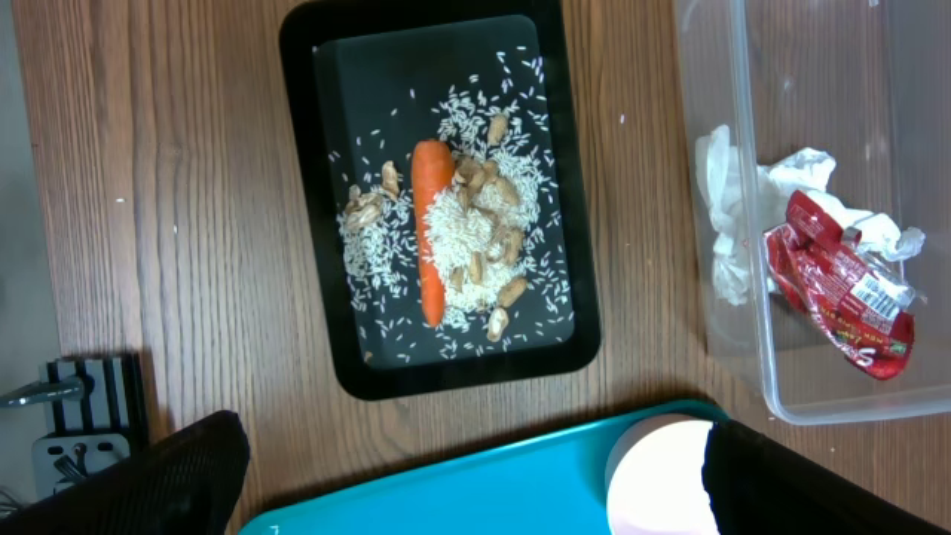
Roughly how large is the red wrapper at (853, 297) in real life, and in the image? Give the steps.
Physical size ≈ 11.6 cm
Opposite edges: (781, 226), (909, 352)
Apparent size = √((909 − 781)² + (352 − 226)²) = 180 px
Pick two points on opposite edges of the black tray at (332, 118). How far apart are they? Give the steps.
Physical size ≈ 20.2 cm
Opposite edges: (308, 205), (579, 169)
Apparent size = √((579 − 308)² + (205 − 169)²) = 273 px
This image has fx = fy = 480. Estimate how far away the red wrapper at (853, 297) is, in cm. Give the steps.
Depth = focal length × physical size / apparent size = 480 × 11.6 / 180 = 30.9 cm
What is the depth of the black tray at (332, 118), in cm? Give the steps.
Depth = focal length × physical size / apparent size = 480 × 20.2 / 273 = 35.5 cm
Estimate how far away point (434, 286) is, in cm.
34.8
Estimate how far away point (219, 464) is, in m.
0.09
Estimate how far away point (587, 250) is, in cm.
36.3
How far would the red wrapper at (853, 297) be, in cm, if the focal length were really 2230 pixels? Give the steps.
Depth = focal length × physical size / apparent size = 2230 × 11.6 / 180 = 143.7 cm
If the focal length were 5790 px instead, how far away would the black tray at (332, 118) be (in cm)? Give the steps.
Depth = focal length × physical size / apparent size = 5790 × 20.2 / 273 = 428.4 cm
